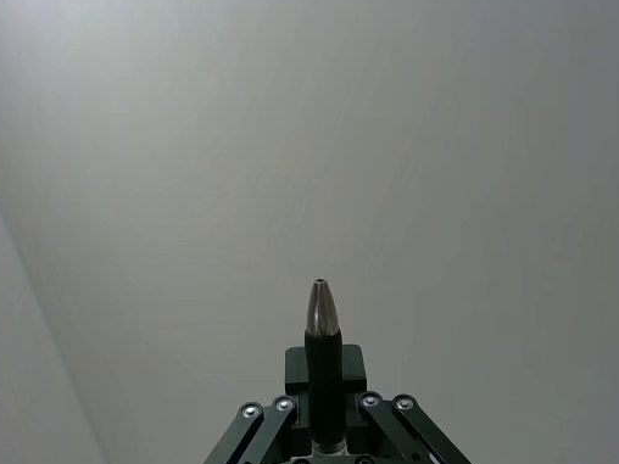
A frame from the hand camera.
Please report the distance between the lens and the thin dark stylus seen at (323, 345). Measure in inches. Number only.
5.4

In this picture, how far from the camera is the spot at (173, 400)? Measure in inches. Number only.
25.7

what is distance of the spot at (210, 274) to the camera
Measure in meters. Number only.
0.507

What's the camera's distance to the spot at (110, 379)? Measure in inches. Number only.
30.2

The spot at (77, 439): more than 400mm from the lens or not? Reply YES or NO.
YES

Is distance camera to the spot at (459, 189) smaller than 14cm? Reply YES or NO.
NO

